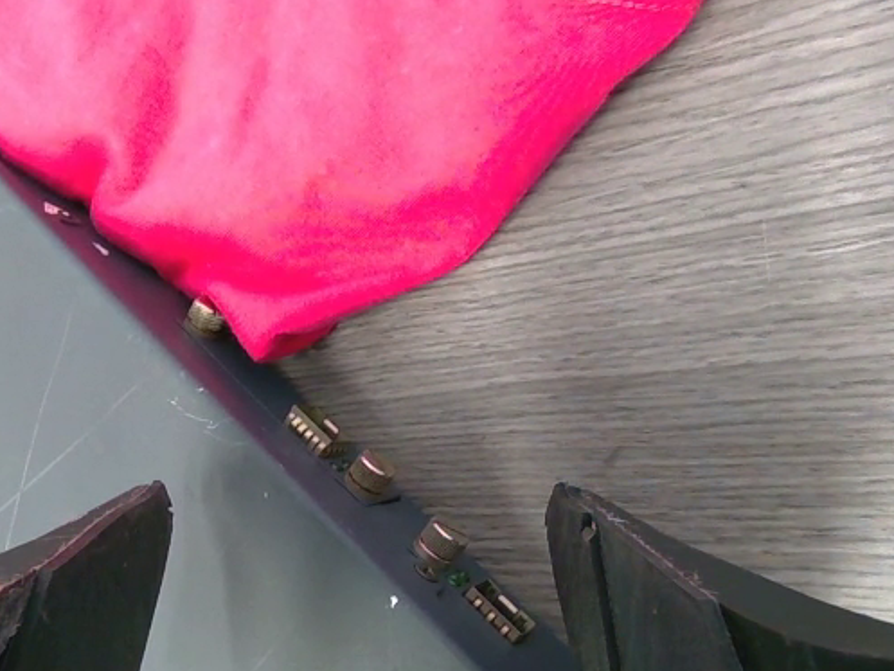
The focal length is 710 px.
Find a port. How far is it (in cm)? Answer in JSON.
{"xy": [490, 601], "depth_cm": 15.3}
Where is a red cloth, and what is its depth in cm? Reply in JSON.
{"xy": [306, 152], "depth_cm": 18.2}
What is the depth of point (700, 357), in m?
0.151
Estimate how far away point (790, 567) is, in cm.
14.2
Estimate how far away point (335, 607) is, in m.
0.147
